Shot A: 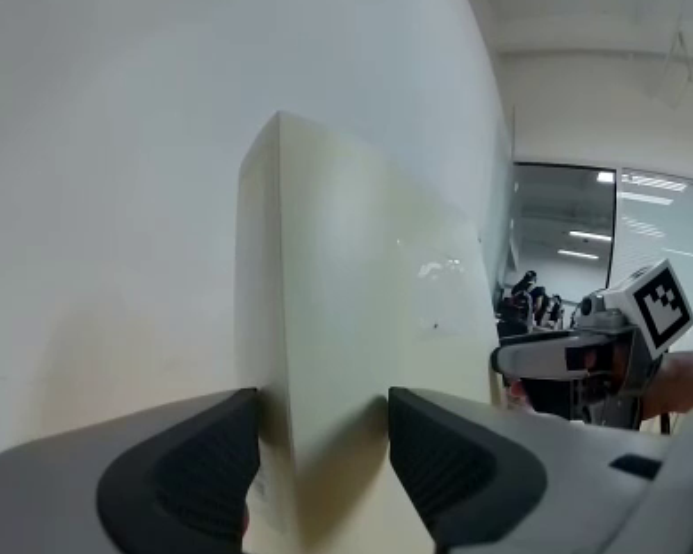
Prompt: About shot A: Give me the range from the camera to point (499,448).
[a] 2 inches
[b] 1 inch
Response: a

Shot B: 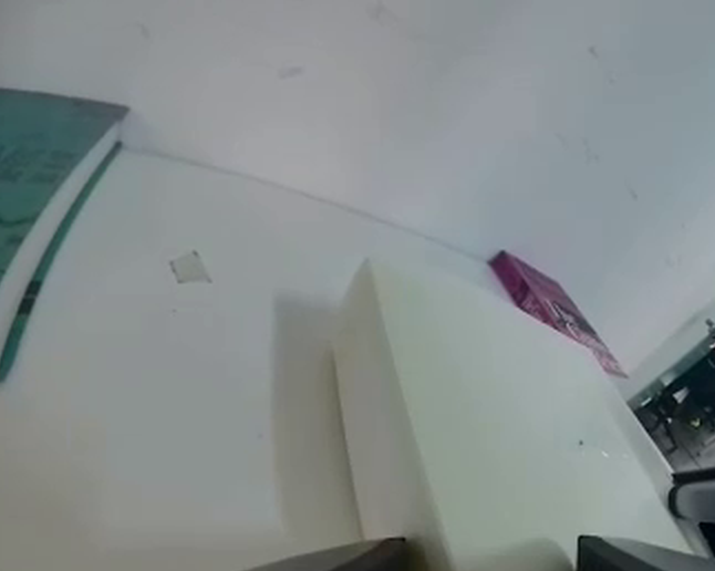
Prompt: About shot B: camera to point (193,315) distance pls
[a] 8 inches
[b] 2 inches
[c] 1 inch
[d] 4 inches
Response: a

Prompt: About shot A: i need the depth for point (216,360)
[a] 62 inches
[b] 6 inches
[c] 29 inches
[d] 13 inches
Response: d

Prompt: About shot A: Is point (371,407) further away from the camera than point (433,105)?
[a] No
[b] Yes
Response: a

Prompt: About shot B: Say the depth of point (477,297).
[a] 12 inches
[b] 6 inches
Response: b

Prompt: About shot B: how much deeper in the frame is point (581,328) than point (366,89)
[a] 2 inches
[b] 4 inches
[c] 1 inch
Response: b

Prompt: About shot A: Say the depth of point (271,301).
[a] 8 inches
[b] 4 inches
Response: b

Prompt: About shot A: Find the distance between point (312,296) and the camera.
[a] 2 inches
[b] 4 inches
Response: b

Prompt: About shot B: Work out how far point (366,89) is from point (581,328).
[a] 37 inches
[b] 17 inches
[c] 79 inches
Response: b

